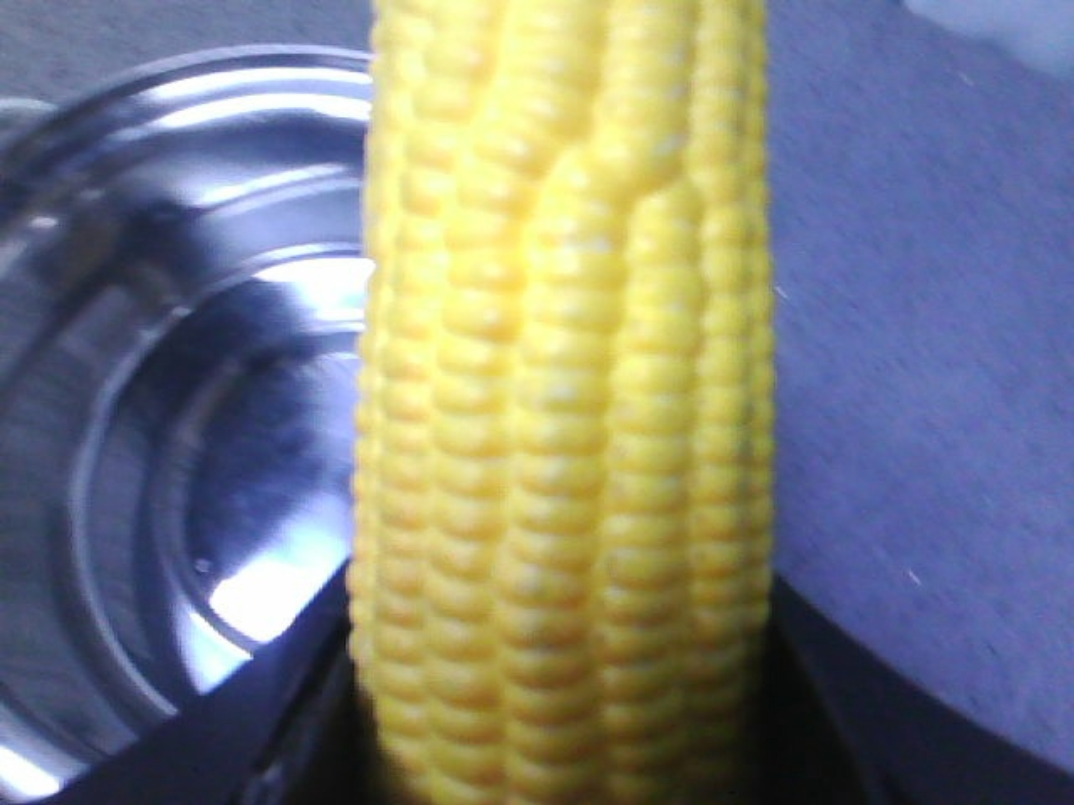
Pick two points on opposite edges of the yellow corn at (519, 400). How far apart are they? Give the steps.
Actual span ≈ 3.9 cm
Opposite edges: (362, 399), (771, 404)
Span in the image = √((771 − 362)² + (404 − 399)²) = 409 px
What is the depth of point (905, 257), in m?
0.408
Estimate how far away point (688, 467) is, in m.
0.073
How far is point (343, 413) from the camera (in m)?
0.331
